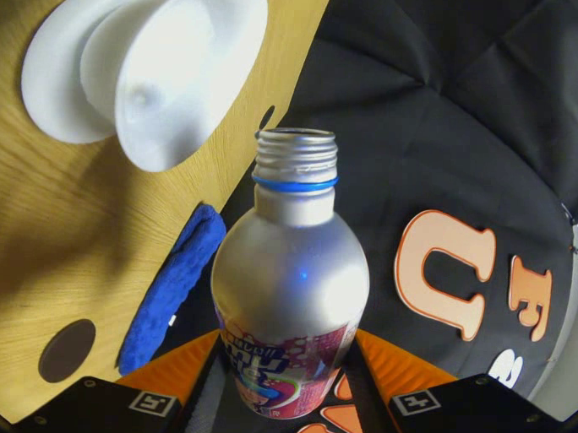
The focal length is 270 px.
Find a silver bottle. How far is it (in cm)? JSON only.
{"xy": [290, 266], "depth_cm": 8.2}
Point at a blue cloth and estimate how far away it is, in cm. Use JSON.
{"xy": [199, 238], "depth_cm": 30.8}
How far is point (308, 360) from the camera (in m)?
0.091
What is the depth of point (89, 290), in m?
0.153
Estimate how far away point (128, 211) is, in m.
0.175
